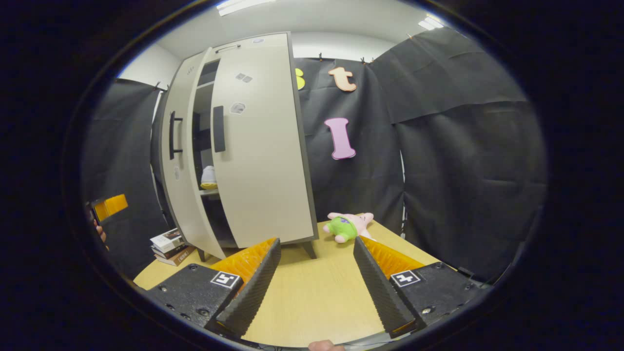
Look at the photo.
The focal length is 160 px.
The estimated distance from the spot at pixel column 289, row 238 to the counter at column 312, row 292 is 21 cm.
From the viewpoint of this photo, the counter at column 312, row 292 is 33 cm away.
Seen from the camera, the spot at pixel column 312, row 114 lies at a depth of 96 cm.
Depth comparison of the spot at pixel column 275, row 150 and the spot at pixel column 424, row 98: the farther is the spot at pixel column 424, row 98.
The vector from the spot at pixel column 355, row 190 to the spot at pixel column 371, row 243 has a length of 92 cm.
